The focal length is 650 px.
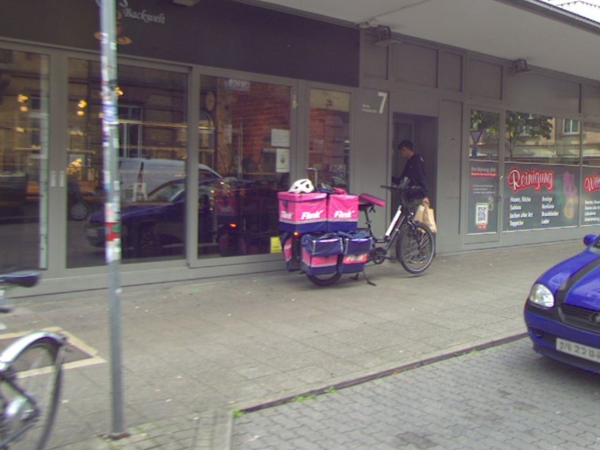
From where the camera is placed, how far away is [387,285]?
8.01 meters

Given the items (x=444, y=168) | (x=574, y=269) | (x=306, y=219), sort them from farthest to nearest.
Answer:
(x=444, y=168), (x=306, y=219), (x=574, y=269)

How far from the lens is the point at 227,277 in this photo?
8.04 metres

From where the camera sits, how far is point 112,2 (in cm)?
338

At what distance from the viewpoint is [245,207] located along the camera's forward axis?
8.72 meters

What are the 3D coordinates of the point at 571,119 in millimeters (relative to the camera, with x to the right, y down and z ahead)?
(5786, -2157, 13413)

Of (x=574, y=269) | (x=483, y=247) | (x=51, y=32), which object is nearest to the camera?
(x=574, y=269)

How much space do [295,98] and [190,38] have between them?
5.31ft

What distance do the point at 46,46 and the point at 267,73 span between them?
2.66m

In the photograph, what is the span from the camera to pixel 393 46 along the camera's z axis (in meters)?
9.54

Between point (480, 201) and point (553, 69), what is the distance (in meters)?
3.38

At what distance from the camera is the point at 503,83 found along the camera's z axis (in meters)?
11.4

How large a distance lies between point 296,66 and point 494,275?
3.84 metres

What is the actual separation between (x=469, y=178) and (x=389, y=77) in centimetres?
249

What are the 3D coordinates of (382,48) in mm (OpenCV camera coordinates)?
(1237, -2528, 9450)

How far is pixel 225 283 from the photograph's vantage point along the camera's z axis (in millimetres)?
7888

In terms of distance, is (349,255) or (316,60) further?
(316,60)

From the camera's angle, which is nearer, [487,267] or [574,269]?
[574,269]

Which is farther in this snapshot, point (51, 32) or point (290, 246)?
point (290, 246)

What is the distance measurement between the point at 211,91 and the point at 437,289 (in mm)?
6182

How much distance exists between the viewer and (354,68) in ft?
29.6

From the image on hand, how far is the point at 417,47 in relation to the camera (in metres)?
9.94

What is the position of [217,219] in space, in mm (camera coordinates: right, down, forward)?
(-1321, -99, 10585)
